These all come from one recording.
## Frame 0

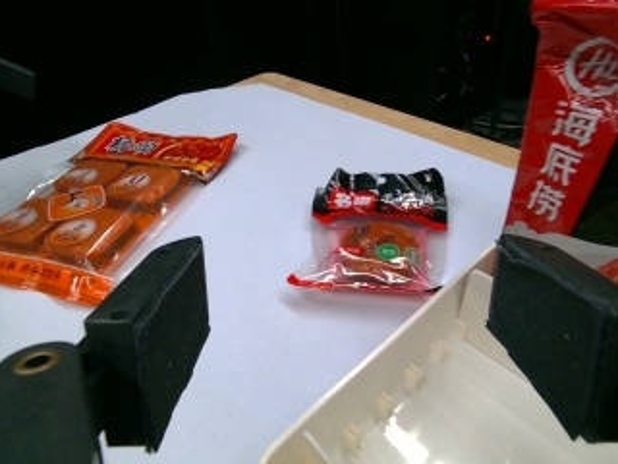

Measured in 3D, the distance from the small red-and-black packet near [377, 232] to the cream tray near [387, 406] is 13.8 cm.
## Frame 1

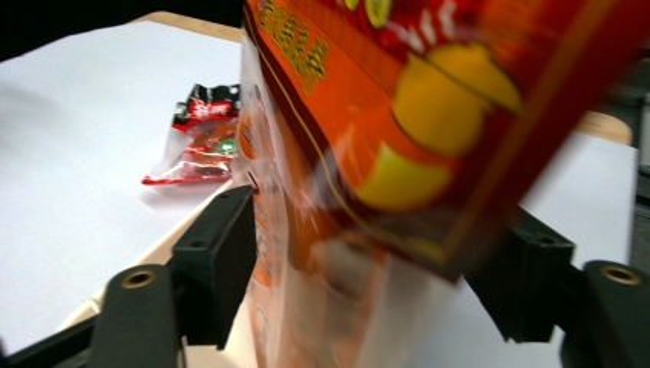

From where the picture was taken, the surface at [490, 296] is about 8.0 cm away.
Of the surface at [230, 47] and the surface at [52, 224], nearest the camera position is the surface at [52, 224].
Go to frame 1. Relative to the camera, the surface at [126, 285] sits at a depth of 6.0 cm.
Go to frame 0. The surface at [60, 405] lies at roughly 5.4 cm from the camera.
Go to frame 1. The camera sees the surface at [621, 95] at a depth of 141.7 cm.
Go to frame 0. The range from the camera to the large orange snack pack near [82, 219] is 37.4 cm.
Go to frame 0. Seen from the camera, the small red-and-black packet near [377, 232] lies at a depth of 32.9 cm.
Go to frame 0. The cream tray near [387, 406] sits 22.8 cm from the camera.
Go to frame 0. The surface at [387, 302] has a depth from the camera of 30.1 cm.
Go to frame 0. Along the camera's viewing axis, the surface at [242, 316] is 30.3 cm out.
